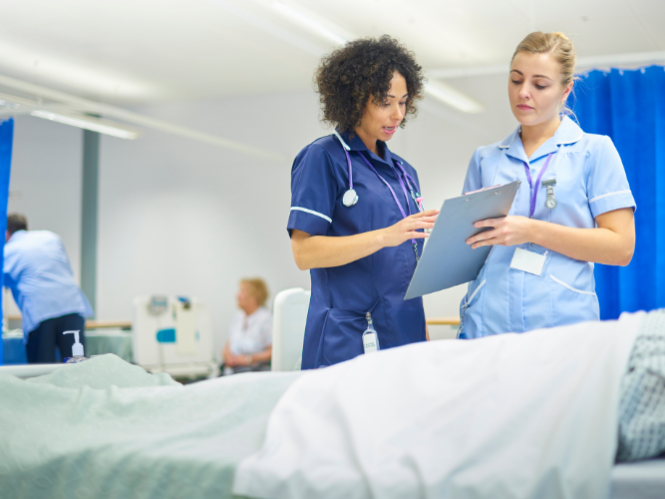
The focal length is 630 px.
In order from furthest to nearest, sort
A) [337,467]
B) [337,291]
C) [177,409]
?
[337,291]
[177,409]
[337,467]

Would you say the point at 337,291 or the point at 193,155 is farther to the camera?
the point at 193,155

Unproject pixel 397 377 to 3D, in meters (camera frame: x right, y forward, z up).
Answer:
(0.12, 1.13, -0.23)

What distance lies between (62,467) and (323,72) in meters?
1.24

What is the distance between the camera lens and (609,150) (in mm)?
1580

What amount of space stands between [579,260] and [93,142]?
7366 millimetres

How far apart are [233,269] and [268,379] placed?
612 cm

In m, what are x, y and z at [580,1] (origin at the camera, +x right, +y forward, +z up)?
(1.83, 4.62, 1.82)

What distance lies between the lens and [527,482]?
88cm

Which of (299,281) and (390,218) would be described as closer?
(390,218)

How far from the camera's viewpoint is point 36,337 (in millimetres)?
4421

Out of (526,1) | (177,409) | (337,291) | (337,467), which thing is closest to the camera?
(337,467)

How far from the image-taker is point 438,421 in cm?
102

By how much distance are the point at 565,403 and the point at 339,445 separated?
37 centimetres

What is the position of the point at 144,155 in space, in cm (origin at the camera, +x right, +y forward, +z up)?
(-231, 784, 115)

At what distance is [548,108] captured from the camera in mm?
1630

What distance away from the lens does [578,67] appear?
4407 millimetres

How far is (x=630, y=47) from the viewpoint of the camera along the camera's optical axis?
5.61 metres

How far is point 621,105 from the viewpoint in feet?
14.6

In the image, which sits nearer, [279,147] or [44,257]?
[44,257]

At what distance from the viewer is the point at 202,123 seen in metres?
7.64

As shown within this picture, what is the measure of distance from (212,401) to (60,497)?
329mm

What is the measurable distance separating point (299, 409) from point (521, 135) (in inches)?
41.2
